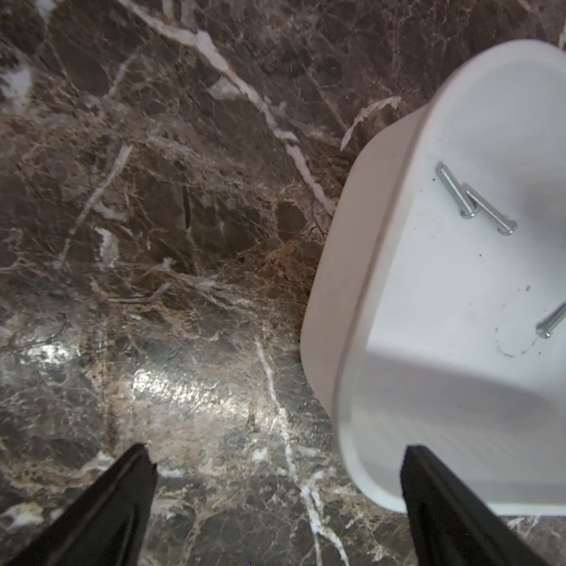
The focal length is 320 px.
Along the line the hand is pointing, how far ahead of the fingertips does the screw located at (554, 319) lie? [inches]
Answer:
~5.0 inches
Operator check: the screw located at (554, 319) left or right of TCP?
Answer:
right
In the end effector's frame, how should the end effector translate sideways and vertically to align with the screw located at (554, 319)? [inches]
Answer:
right: 7.7 inches, down: 1.4 inches
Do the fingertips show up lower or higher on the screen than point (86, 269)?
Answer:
lower
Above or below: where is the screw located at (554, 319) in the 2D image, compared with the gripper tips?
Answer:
above
